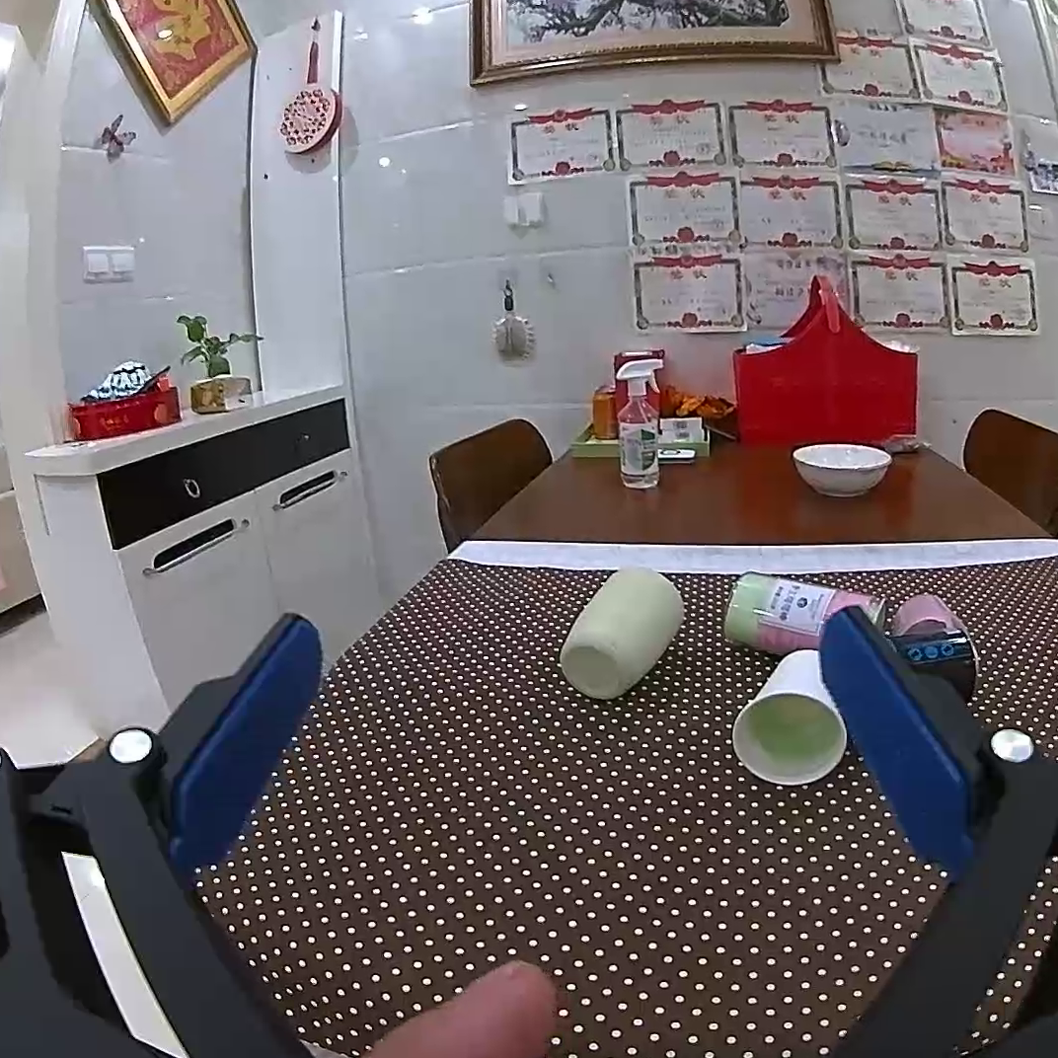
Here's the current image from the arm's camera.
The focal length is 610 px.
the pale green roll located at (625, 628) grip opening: 7.4 centimetres.
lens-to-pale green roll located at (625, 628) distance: 46.3 centimetres.
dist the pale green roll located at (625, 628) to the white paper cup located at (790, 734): 15.7 centimetres.
